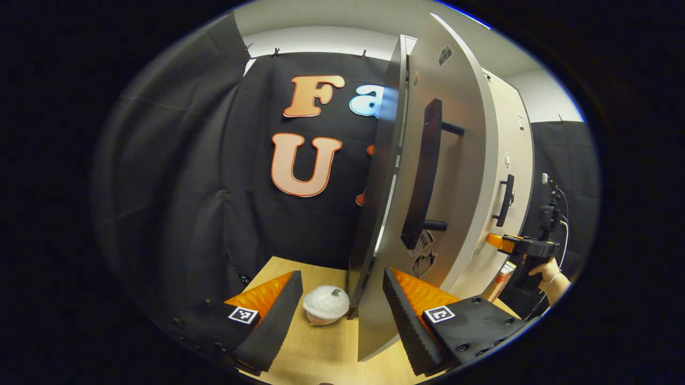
The point at (x=394, y=272) lies at roughly 5.4 inches from the camera.
The point at (x=367, y=109) is at a depth of 29.3 inches.
A straight line from the point at (x=330, y=130) to the point at (x=344, y=148) would be 4.8 inches long.
In this image, the depth of the point at (x=331, y=244) is roughly 32.9 inches.
The depth of the point at (x=330, y=130) is 29.5 inches.
The depth of the point at (x=344, y=148) is 30.0 inches.
The real-world distance between the point at (x=276, y=186) and the point at (x=394, y=272) is approximately 29.6 inches.
The camera is separated from the point at (x=276, y=186) by 30.8 inches.
